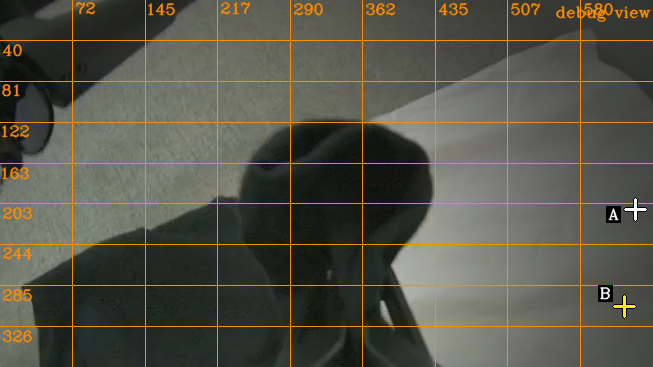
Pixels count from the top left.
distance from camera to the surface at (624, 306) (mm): 202
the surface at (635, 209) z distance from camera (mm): 232
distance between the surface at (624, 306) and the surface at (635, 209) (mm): 58
